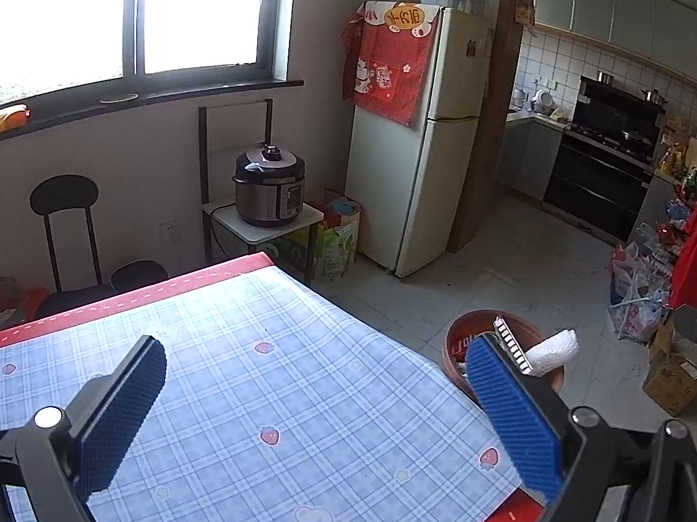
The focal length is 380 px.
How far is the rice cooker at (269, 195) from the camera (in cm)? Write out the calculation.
Physical size: about 31.8 cm
Edges: (269, 145), (269, 226)
Size in pixels = 226 - 145 = 81 px
Distance from the camera = focal length * physical size / size in pixels = 380 * 31.8 / 81 = 149.2 cm
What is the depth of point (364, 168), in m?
1.916
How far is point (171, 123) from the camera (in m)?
1.353
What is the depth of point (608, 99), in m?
2.513
